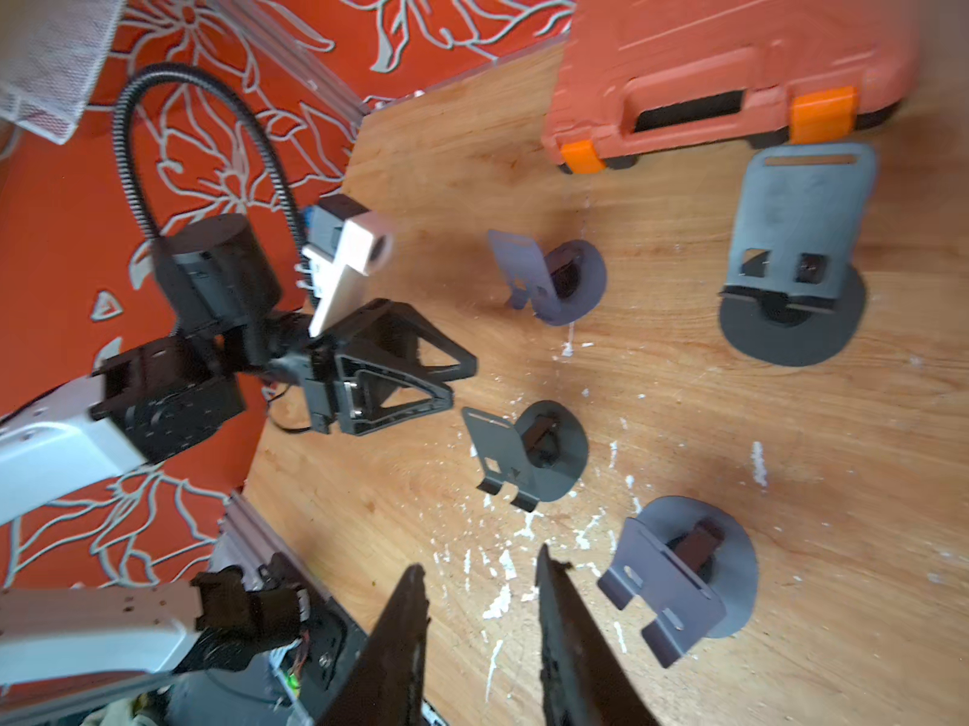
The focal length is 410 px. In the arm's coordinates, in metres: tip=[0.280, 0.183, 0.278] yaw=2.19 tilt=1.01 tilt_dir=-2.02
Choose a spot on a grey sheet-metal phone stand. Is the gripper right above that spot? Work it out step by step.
Grey sheet-metal phone stand: pixel (519, 455)
Spot straight below the gripper: (669, 553)
Offset right in the picture ≈ -0.105 m
Offset up in the picture ≈ 0.059 m
Picture right, in the arm's axes = (cos(yaw), sin(yaw)) = (cos(2.19), sin(2.19)) = (-0.580, 0.814)
Picture up, in the arm's axes = (-sin(yaw), cos(yaw)) = (-0.814, -0.580)
Move = offset right × picture right + offset up × picture up = -0.105 × (-0.580, 0.814) + 0.059 × (-0.814, -0.580) = (0.013, -0.120) m
New position = tip + move = (0.280, 0.183) + (0.013, -0.120) = (0.293, 0.063) m
Length of the move = √(0.013² + (-0.120)²) = 0.121 m
Lined up (within 0.02 m)? 0.121 ≥ 0.02, so no
